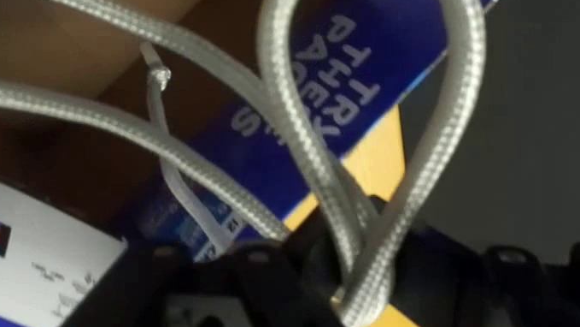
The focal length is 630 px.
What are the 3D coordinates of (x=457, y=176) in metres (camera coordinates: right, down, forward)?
(0.570, 0.044, 2.214)

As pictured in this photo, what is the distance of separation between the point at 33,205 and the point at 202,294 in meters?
0.189

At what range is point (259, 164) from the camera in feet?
0.966

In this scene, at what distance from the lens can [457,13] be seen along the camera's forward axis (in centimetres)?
12.0

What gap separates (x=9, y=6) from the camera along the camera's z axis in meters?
0.388

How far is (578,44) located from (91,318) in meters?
2.398

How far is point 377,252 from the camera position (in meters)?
0.134

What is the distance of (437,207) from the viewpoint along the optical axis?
7.338ft

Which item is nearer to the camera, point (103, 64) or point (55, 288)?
point (55, 288)

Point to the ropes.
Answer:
(97, 8)

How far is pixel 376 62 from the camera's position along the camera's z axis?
28.1cm

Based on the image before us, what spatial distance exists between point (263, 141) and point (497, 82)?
194.8 cm

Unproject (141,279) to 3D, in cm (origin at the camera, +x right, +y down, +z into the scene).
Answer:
(-2.7, 2.1, 11.3)

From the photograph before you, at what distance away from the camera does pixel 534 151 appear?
2358 mm

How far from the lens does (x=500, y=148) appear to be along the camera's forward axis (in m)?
2.260

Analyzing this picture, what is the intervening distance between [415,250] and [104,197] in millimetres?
271

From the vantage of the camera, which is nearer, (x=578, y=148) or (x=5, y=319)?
(x=5, y=319)

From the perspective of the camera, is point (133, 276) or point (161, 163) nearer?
point (133, 276)
